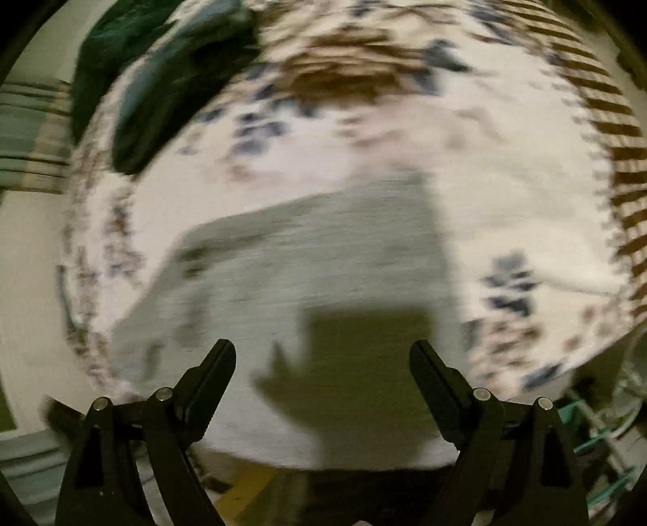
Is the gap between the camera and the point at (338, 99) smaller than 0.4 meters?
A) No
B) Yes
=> B)
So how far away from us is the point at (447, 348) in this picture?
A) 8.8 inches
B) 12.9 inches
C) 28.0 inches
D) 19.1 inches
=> A)
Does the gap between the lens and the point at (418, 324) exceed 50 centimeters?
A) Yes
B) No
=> B)
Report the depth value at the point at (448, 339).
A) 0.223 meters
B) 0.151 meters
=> A)
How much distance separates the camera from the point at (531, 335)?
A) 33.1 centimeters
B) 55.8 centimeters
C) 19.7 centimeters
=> C)
